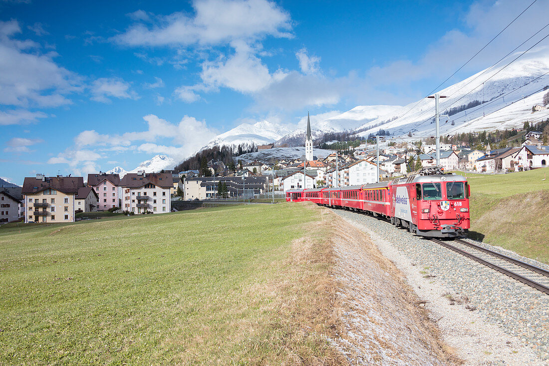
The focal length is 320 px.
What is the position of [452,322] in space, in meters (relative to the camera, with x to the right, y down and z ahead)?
(5.33, 4.16, 9.66)

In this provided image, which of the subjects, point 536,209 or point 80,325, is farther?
point 536,209

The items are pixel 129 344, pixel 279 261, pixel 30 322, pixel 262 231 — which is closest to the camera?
pixel 129 344

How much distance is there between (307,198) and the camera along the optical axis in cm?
6694

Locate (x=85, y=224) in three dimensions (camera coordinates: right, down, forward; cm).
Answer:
(-2425, 532, 4150)

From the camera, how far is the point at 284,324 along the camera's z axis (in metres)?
6.47

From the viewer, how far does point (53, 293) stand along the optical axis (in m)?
10.5

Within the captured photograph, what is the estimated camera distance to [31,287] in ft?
37.7

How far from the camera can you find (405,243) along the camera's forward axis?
20156mm

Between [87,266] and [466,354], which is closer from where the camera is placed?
[466,354]

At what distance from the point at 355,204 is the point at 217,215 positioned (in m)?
18.2

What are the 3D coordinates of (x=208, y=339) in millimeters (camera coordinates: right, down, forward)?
(-1285, 3067, 6328)

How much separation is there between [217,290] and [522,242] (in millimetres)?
17608

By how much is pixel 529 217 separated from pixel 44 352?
24.3 m

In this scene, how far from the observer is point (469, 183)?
150 feet

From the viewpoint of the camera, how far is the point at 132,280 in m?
11.8

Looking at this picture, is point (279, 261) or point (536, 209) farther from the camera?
point (536, 209)

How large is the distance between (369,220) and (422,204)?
1356cm

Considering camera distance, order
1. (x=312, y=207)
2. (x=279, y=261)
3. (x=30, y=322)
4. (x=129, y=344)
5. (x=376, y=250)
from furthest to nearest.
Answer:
(x=312, y=207)
(x=376, y=250)
(x=279, y=261)
(x=30, y=322)
(x=129, y=344)

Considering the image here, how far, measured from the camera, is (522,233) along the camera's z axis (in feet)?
61.9

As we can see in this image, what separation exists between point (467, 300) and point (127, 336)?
1034 cm

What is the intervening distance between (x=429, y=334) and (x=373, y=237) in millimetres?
14846

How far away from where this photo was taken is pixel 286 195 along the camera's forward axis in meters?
76.4
